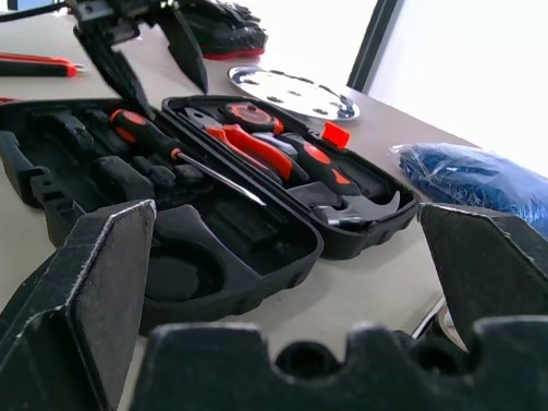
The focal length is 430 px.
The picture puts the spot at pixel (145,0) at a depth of thirty-three centimetres.
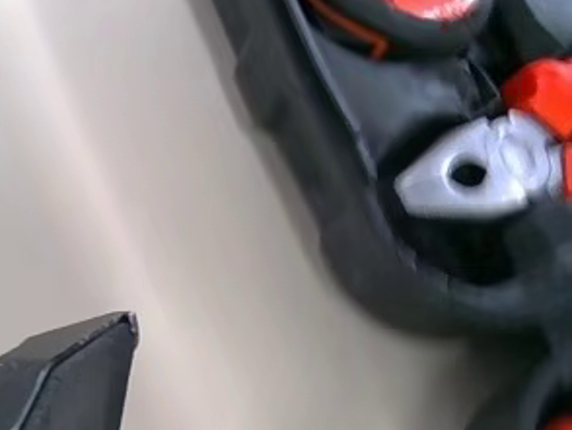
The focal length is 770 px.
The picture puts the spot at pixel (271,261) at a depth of seventeen centimetres.
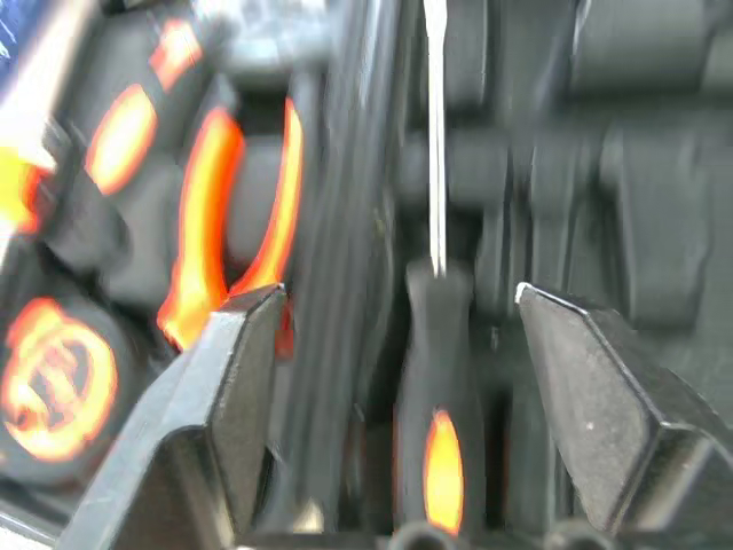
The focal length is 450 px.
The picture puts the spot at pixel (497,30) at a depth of fifteen centimetres.
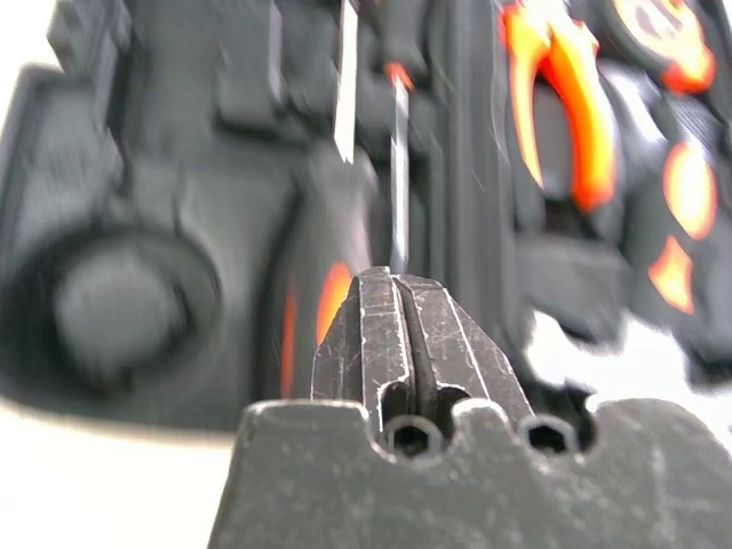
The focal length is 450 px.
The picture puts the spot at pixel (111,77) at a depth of fifteen centimetres.
